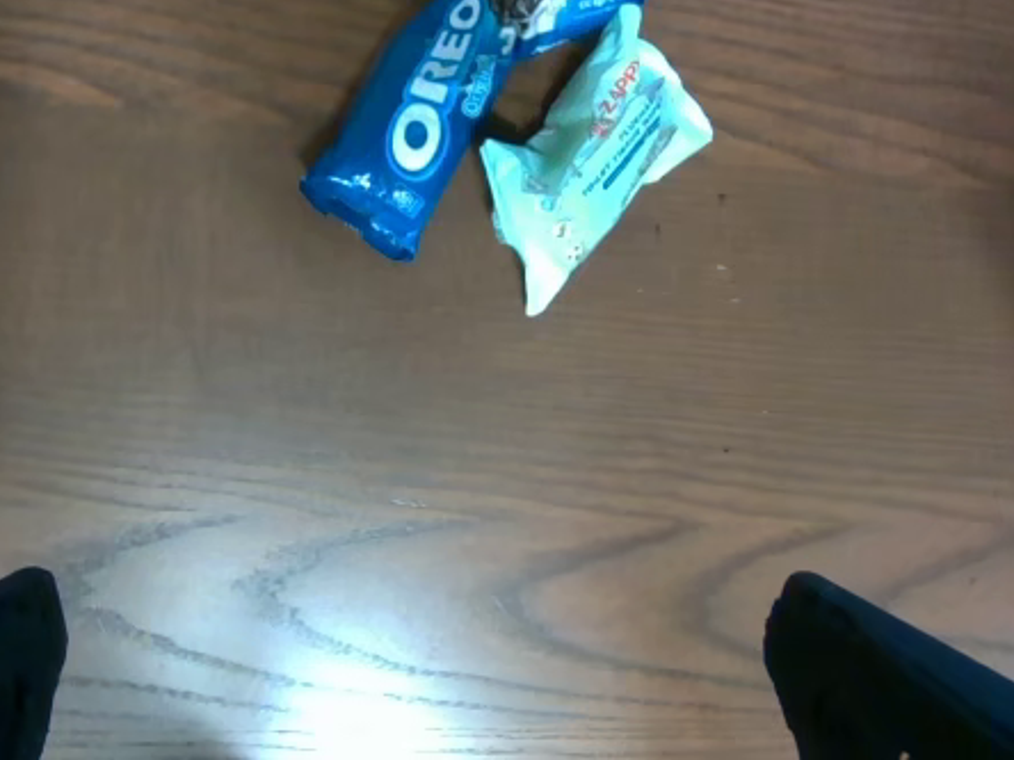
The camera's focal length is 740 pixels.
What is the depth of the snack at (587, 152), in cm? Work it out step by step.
Physical size ≈ 10.6 cm
Opposite edges: (500, 240), (671, 69)
Apparent size = √((671 − 500)² + (240 − 69)²) = 242 px
Distance = focal length × physical size / apparent size = 740 × 10.6 / 242 = 32.4 cm
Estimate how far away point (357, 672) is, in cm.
34.9
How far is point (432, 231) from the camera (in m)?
0.354
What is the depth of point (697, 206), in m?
0.373
